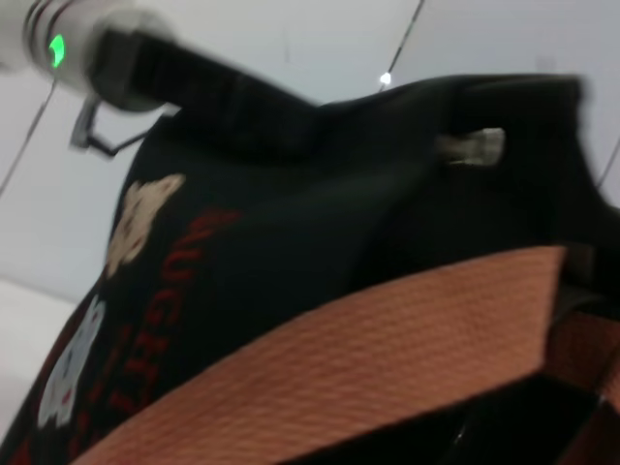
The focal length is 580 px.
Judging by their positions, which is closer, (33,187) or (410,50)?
(33,187)

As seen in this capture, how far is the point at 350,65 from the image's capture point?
2.704ft

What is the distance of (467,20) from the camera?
77.1 centimetres

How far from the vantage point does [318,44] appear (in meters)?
0.797

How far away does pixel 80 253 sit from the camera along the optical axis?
71.3cm

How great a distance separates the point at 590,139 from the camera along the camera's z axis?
589 mm

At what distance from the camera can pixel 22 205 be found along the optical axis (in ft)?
2.199

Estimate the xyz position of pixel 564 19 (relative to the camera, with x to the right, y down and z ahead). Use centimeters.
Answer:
(27.7, -24.0, 66.4)

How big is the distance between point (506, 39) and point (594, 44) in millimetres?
114

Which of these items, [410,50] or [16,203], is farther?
[410,50]

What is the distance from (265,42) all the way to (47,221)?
1.142ft

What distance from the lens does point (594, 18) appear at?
0.636 m

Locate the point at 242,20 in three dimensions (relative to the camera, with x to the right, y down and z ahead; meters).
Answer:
(-0.093, -0.269, 0.744)

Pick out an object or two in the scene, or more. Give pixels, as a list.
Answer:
- strap [368, 359]

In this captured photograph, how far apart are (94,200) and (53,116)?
0.104 m

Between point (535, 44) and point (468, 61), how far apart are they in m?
0.087

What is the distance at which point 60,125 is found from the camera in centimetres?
67.0
